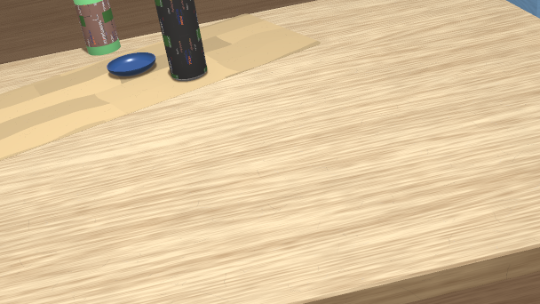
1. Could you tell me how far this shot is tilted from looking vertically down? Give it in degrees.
62
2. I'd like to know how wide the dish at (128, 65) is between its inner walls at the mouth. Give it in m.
0.07
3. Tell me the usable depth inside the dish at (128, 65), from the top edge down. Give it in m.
0.01
